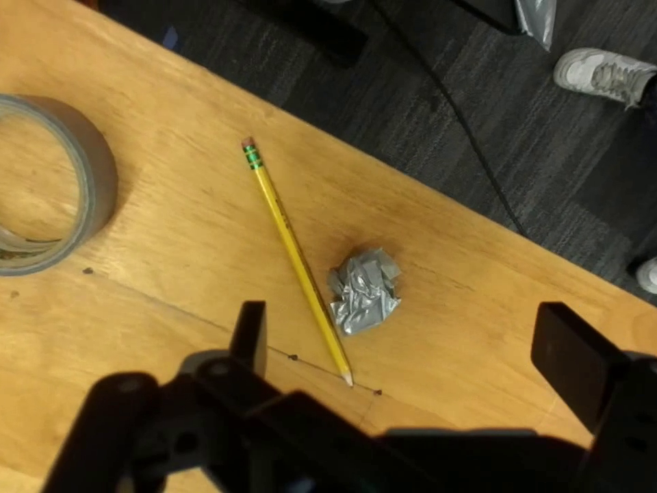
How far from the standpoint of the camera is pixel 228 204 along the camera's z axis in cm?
31.2

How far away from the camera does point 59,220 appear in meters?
0.299

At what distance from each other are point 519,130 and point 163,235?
1146 millimetres

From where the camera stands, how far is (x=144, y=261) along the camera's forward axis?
313 millimetres

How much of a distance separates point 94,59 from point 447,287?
263 mm

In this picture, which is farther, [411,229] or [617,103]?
[617,103]

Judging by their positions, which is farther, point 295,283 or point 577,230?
point 577,230

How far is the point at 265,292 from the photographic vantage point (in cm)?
33.1

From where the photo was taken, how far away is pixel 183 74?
0.950ft

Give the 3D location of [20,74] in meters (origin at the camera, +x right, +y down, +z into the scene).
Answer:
(-0.173, -0.096, 0.275)

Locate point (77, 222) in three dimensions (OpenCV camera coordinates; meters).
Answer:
(-0.130, -0.012, 0.255)

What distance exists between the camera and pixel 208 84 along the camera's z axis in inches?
11.54

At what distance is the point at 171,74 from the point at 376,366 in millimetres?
233

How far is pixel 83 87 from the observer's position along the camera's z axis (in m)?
0.283

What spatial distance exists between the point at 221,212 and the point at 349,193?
0.082 m

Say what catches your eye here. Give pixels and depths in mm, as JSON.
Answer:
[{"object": "tape roll", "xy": [99, 165], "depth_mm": 265}, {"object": "table", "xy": [161, 220], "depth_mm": 308}, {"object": "silvery scrap", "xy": [366, 290], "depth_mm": 318}, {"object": "pencil", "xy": [300, 263], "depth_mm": 322}]

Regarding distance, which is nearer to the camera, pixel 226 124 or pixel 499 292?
pixel 226 124

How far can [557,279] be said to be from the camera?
1.187 ft
